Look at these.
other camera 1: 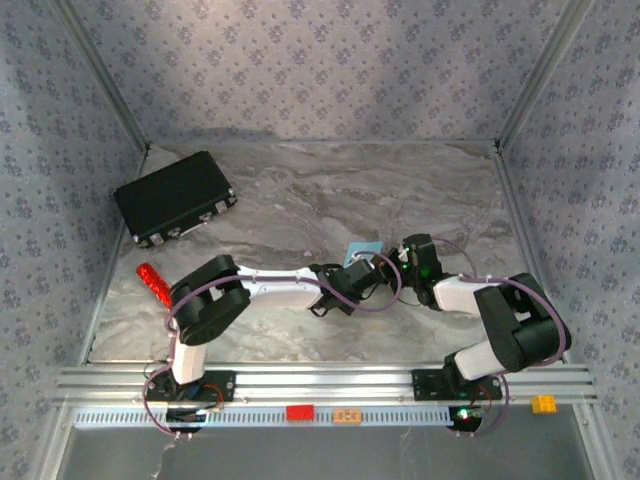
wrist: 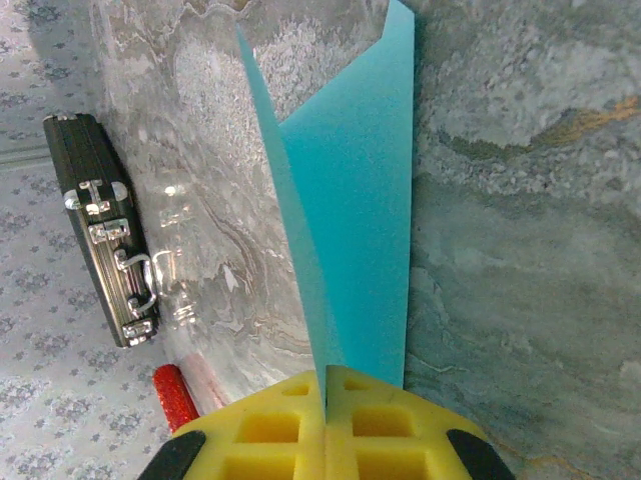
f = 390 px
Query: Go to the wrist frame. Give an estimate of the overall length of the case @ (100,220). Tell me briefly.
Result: Approximately 13.5 inches.
